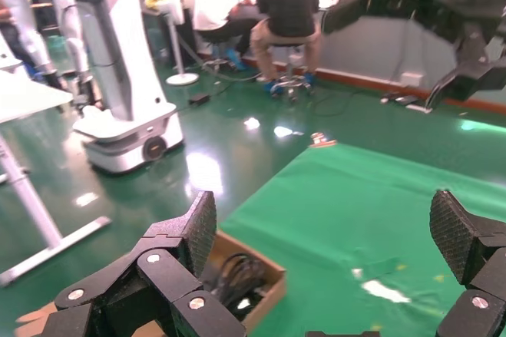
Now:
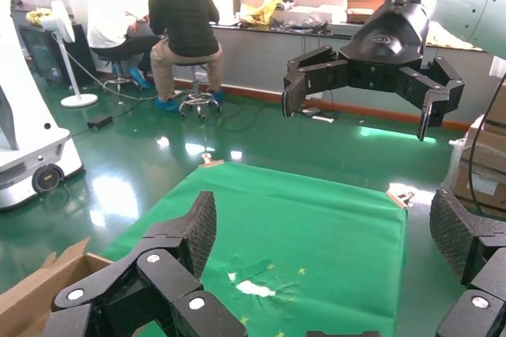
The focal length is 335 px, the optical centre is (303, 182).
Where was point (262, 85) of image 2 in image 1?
[354, 70]
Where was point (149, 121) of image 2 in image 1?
[241, 102]
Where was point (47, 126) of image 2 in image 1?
[158, 100]
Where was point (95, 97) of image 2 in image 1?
[196, 77]
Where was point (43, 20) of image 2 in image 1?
[158, 4]
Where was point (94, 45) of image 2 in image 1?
[198, 27]
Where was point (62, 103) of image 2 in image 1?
[167, 81]
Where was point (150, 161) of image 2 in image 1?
[238, 141]
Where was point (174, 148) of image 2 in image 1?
[264, 129]
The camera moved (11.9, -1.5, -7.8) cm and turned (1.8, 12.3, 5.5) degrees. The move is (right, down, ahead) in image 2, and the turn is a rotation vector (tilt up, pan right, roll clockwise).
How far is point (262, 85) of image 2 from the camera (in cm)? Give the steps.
Same point in image 1: (354, 70)
Lens distortion: small
Without the rotation = (354, 70) rotated by (-1.8, -12.3, -5.5) degrees = (271, 81)
Shift in x = 271 - 262 = 9 px, too small to triangulate
Depth: about 355.2 cm
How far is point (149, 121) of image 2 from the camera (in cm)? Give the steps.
Same point in image 1: (241, 102)
Lens distortion: small
Without the rotation = (241, 102) rotated by (-1.8, -12.3, -5.5) degrees = (156, 118)
Shift in x = 156 - 149 = 7 px, too small to triangulate
Depth: about 310.4 cm
